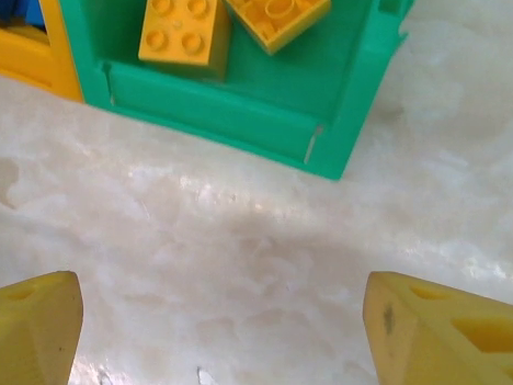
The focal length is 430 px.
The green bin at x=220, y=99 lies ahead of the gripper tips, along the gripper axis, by 9.3cm.
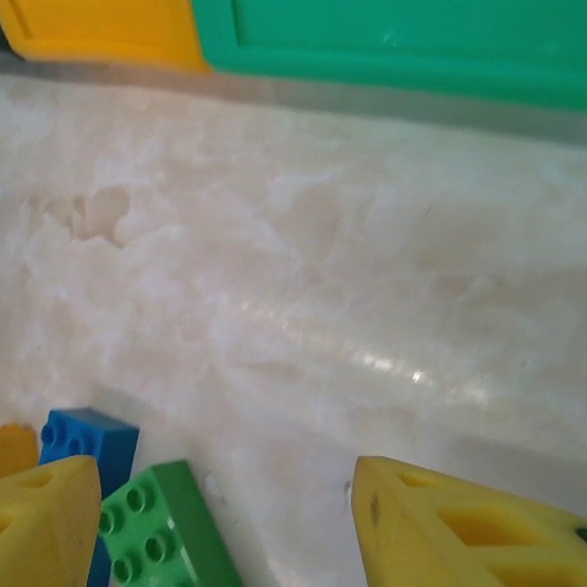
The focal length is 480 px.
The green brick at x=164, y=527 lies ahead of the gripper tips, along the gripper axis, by 3.6cm.
